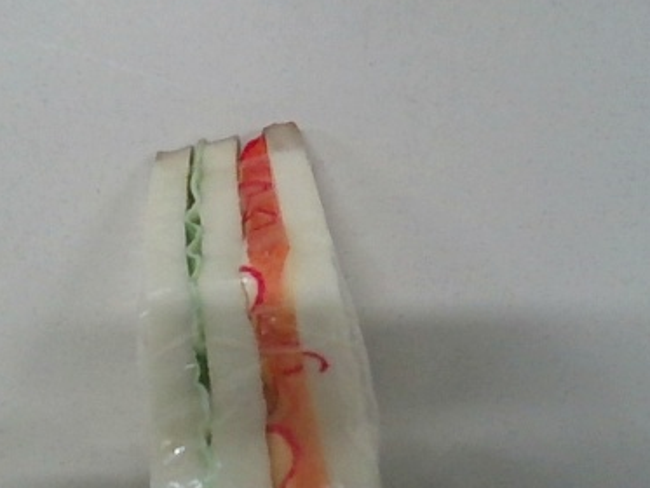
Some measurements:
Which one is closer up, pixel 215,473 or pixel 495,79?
pixel 215,473

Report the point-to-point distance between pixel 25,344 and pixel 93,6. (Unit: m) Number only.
0.110

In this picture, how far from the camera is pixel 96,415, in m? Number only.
0.217

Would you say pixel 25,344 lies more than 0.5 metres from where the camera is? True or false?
False.

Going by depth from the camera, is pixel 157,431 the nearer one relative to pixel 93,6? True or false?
True.

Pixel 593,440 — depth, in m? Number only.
0.241

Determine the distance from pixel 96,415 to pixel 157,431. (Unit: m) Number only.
0.091

